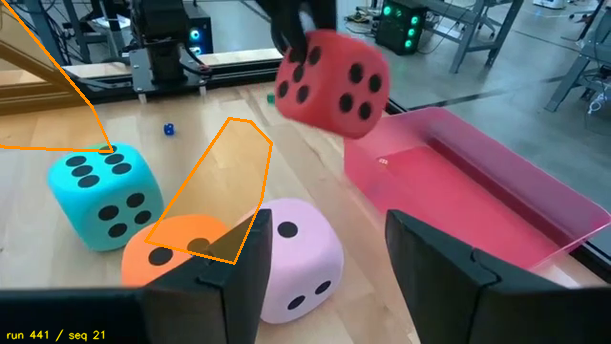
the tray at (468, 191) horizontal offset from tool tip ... 0.219 m to the right.
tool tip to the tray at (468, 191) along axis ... 0.300 m.
